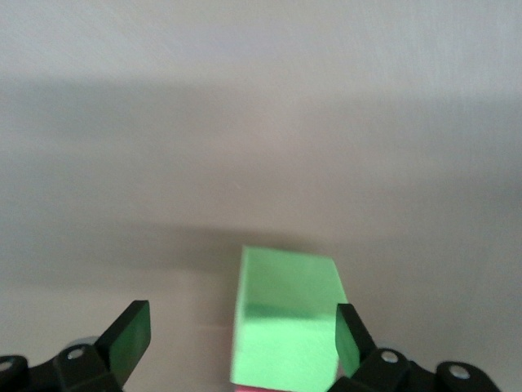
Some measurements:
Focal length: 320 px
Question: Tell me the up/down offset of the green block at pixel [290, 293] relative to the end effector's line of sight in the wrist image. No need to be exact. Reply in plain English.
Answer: 12 mm up.

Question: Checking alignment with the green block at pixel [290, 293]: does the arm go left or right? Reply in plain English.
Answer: I'm going with right.

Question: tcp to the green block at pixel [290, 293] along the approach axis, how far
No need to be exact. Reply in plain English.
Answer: 5 mm forward.

